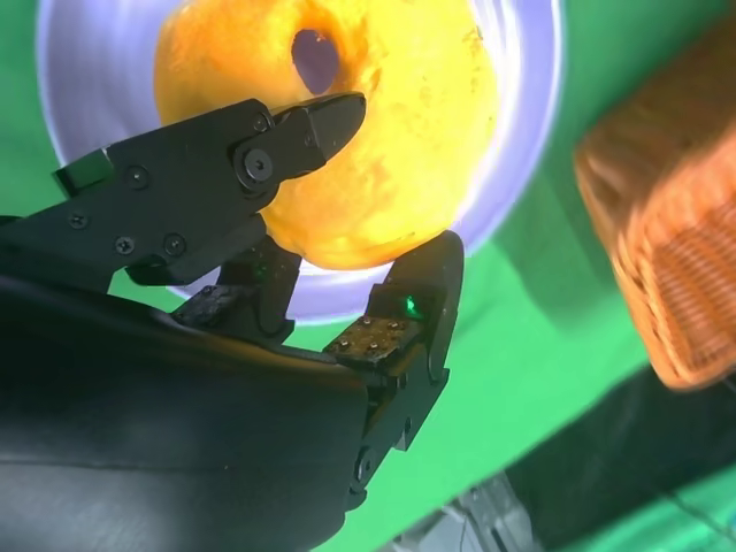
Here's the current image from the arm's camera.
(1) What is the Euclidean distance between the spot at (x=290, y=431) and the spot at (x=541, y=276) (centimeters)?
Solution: 25.7
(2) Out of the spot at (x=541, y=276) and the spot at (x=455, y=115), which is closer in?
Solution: spot at (x=455, y=115)
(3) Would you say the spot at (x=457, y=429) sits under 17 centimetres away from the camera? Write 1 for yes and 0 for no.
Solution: 0
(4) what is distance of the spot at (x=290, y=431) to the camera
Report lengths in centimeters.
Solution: 6.5
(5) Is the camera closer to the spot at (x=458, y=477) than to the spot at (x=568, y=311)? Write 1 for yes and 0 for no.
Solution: 0
